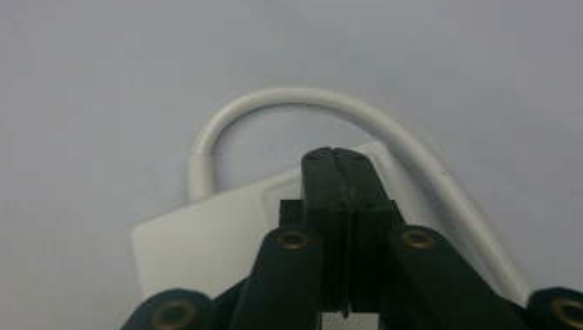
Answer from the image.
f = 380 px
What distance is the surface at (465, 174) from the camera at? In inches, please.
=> Roughly 5.4 in from the viewpoint.
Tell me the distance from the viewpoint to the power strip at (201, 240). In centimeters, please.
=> The camera is 11.5 cm from the power strip at (201, 240).
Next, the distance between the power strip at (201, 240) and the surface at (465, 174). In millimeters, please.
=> Roughly 96 mm.
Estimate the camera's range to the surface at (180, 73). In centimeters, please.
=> About 16.3 cm.
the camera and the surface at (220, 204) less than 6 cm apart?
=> no
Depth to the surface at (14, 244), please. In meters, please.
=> Looks like 0.146 m.
